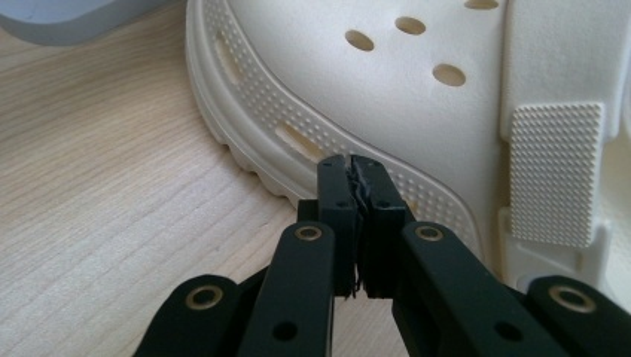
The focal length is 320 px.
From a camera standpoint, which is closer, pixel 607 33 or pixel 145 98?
pixel 607 33

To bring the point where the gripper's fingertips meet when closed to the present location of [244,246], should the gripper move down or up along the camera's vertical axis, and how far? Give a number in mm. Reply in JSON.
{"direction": "down", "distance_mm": 24}

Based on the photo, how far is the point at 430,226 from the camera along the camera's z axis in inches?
2.77

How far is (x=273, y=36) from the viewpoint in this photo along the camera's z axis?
9.9 cm

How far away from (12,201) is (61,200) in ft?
0.045

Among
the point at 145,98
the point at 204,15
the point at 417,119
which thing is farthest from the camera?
the point at 145,98

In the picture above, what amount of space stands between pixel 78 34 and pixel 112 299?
10.5cm

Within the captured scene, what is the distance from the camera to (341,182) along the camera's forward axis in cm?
8.3

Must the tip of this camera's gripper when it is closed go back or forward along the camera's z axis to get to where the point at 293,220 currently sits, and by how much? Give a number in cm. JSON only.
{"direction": "forward", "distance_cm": 2.2}

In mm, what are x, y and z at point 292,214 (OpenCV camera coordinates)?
(-10, 15, 134)

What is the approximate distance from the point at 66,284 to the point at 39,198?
32 millimetres

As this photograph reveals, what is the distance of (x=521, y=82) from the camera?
0.075m

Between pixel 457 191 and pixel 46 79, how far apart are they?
0.506 ft

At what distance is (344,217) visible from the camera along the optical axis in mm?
74

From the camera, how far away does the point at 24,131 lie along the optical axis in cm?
11.6

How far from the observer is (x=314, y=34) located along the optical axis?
0.318 ft

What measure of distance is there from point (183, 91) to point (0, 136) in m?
0.064

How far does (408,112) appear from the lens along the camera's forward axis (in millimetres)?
91

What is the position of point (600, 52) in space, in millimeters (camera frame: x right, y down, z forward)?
(59, -26, 67)

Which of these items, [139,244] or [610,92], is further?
[139,244]

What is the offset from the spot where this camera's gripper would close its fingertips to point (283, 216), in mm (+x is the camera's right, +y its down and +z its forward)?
(-23, 14, 22)

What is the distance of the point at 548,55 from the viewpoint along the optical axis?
72 mm

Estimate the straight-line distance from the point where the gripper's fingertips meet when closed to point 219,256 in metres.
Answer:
0.054

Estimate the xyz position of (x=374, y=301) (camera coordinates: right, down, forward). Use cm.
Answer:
(2.4, 5.1, 13.3)

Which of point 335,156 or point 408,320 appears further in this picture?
point 335,156

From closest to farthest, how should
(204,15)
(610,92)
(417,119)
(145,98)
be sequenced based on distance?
1. (610,92)
2. (417,119)
3. (204,15)
4. (145,98)

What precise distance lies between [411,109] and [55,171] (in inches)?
4.87
